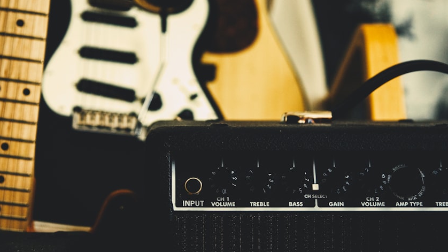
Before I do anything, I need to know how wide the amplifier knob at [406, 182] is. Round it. ~3 centimeters.
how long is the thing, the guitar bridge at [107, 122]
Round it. ~8 centimeters.
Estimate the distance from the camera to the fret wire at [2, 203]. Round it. ~60 centimeters.
